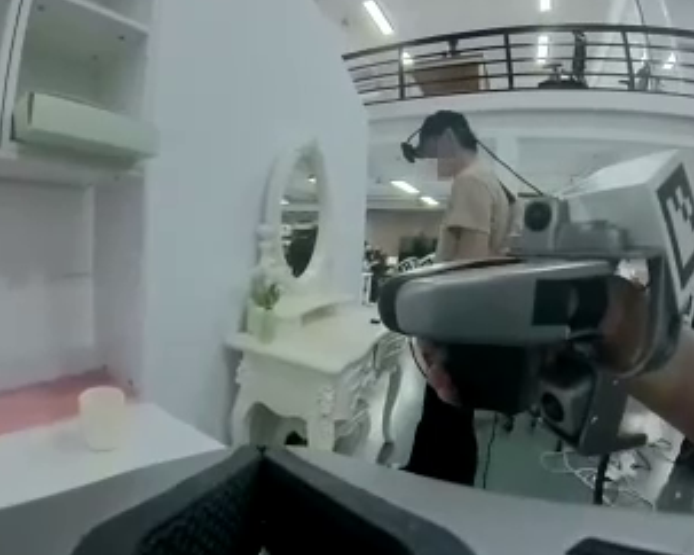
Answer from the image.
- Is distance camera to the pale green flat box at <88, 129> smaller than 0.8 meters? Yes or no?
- yes
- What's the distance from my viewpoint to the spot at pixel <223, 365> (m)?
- Approximately 1.224 meters.
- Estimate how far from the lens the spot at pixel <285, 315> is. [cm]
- 128.1 centimeters from the camera.
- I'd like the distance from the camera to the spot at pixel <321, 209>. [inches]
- I'd estimate 70.9 inches.
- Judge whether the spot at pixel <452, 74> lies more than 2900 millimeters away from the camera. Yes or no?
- yes
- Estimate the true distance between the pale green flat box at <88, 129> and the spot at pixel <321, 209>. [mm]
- It comes to 1413 millimeters.
